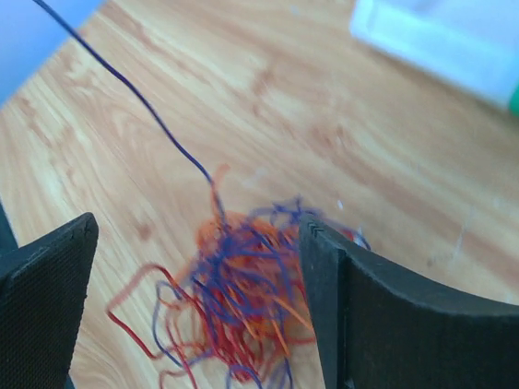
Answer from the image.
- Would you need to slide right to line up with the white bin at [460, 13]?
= yes
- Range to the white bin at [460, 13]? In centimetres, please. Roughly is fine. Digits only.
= 29
